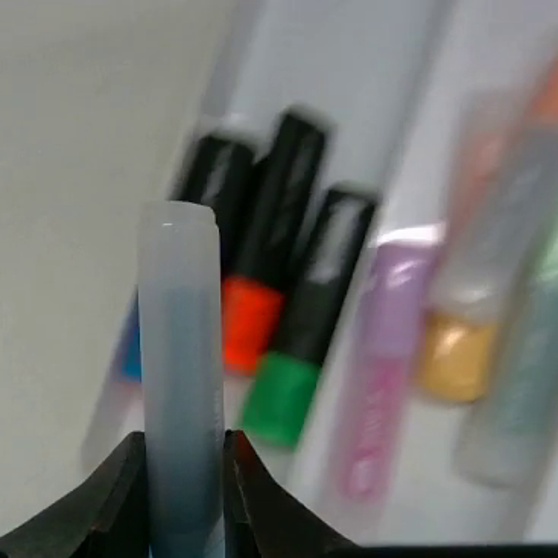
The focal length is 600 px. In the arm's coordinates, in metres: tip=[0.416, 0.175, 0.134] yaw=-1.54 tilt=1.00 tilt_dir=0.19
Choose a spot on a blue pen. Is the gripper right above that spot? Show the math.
Blue pen: pixel (180, 380)
Spot straight below the gripper: (188, 445)
Gap right in the image ≈ 0.004 m
Gap up in the image ≈ 0.015 m
Image right, in the arm's axes = (cos(yaw), sin(yaw)) = (cos(-1.54), sin(-1.54)) = (0.031, -1.000)
Image up, in the arm's axes = (-sin(yaw), cos(yaw)) = (1.000, 0.031)
Move = gap right × image right + gap up × image up = 0.004 × (0.031, -1.000) + 0.015 × (1.000, 0.031) = (0.015, -0.004) m
Goal = tip + move = (0.416, 0.175) + (0.015, -0.004) = (0.431, 0.171) m
Distance to move = √(0.015² + (-0.004)²) = 0.016 m
Lined up (within 0.02 m)? 0.016 < 0.02, so yes
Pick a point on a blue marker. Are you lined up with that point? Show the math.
Blue marker: pixel (180, 348)
Spot straight below the gripper: (188, 445)
Gap right in the image ≈ 0.004 m
Gap up in the image ≈ 0.022 m
Image right, in the arm's axes = (cos(yaw), sin(yaw)) = (cos(-1.54), sin(-1.54)) = (0.031, -1.000)
Image up, in the arm's axes = (-sin(yaw), cos(yaw)) = (1.000, 0.031)
Move = gap right × image right + gap up × image up = 0.004 × (0.031, -1.000) + 0.022 × (1.000, 0.031) = (0.022, -0.003) m
Goal = tip + move = (0.416, 0.175) + (0.022, -0.003) = (0.438, 0.172) m
Distance to move = √(0.022² + (-0.003)²) = 0.022 m
Lined up (within 0.02 m)? 0.022 ≥ 0.02, so no
